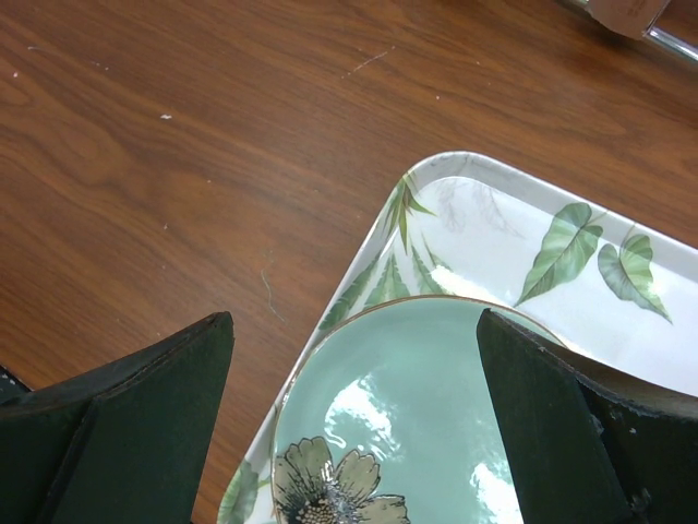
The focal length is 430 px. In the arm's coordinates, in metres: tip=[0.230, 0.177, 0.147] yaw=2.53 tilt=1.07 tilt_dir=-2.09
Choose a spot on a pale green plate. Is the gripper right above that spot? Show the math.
Pale green plate: pixel (388, 439)
Spot straight below the gripper: (384, 333)
Offset right in the picture ≈ 0.001 m
Offset up in the picture ≈ -0.064 m
Picture right, in the arm's axes = (cos(yaw), sin(yaw)) = (cos(2.53), sin(2.53)) = (-0.819, 0.574)
Picture up, in the arm's axes = (-sin(yaw), cos(yaw)) = (-0.574, -0.819)
Move = offset right * picture right + offset up * picture up = 0.001 * (-0.819, 0.574) + (-0.064) * (-0.574, -0.819) = (0.036, 0.053) m
New position = tip + move = (0.230, 0.177) + (0.036, 0.053) = (0.266, 0.230) m
Length of the move = sqrt(0.036^2 + 0.053^2) = 0.064 m
Lined up (within 0.02 m)? 0.064 >= 0.02, so no
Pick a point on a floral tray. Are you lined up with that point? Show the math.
Floral tray: pixel (469, 226)
Spot straight below the gripper: (384, 333)
Offset right in the picture ≈ 0.054 m
Offset up in the picture ≈ 0.069 m
Picture right, in the arm's axes = (cos(yaw), sin(yaw)) = (cos(2.53), sin(2.53)) = (-0.819, 0.574)
Picture up, in the arm's axes = (-sin(yaw), cos(yaw)) = (-0.574, -0.819)
Move = offset right * picture right + offset up * picture up = 0.054 * (-0.819, 0.574) + 0.069 * (-0.574, -0.819) = (-0.084, -0.026) m
New position = tip + move = (0.230, 0.177) + (-0.084, -0.026) = (0.146, 0.151) m
Length of the move = sqrt((-0.084)^2 + (-0.026)^2) = 0.088 m
Lined up (within 0.02 m)? 0.088 >= 0.02, so no
